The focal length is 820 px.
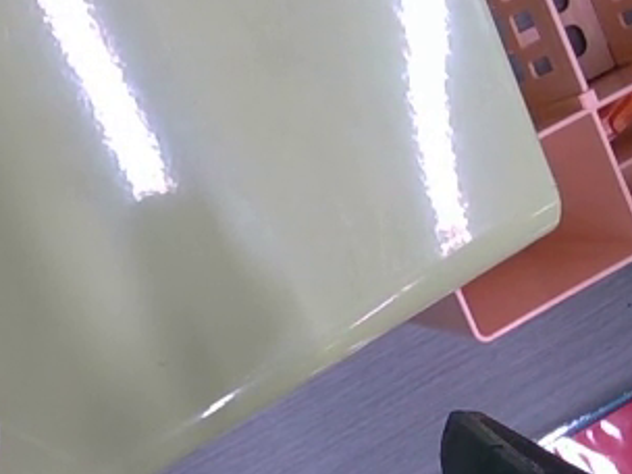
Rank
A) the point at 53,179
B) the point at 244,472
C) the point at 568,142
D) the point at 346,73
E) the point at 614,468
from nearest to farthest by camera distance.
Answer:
the point at 53,179 < the point at 346,73 < the point at 568,142 < the point at 244,472 < the point at 614,468

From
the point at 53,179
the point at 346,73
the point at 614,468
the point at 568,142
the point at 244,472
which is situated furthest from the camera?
the point at 614,468

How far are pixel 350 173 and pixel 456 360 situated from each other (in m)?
0.23

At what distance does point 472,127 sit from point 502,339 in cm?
22.9

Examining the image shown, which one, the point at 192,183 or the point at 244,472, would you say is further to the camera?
the point at 244,472

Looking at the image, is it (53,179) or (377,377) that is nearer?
(53,179)

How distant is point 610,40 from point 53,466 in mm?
358

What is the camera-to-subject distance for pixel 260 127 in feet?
0.64

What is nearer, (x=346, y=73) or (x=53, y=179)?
(x=53, y=179)

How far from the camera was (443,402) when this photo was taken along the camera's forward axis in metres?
0.41

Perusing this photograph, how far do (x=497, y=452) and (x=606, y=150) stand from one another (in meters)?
0.24

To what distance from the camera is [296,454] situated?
0.39 meters

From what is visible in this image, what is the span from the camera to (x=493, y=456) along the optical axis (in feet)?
0.41

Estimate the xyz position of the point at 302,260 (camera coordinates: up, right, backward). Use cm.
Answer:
(-0.6, -0.4, -20.0)

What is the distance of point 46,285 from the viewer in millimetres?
179

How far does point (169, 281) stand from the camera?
18.9cm

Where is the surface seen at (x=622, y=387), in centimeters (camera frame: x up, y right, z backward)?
(-8.0, 16.1, -43.9)

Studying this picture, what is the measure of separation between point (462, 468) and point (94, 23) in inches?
4.73

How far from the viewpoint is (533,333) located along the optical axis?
0.42 metres

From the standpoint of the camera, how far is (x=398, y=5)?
0.20 m

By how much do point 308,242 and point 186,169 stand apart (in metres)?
0.04

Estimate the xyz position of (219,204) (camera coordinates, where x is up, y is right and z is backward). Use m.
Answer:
(0.007, -0.023, -0.192)

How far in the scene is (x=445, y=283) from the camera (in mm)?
217
